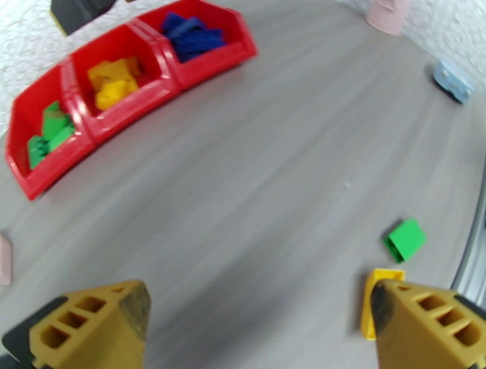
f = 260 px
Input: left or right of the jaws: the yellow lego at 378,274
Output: right
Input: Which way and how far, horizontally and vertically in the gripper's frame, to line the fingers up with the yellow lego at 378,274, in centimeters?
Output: 10.5 centimeters right, then 7.5 centimeters down
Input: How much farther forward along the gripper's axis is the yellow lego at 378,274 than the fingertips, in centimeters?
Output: approximately 6.8 centimeters
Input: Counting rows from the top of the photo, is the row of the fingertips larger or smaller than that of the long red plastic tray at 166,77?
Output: larger
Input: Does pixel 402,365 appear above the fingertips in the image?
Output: no
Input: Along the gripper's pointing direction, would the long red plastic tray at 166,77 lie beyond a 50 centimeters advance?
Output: no
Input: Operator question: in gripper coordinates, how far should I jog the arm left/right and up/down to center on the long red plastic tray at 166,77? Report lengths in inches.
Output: 4.1 inches left, then 2.6 inches up
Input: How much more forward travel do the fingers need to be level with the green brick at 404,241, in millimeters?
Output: approximately 95 millimeters
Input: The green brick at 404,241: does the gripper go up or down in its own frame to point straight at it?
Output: down
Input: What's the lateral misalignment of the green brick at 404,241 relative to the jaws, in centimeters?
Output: 14.2 centimeters right
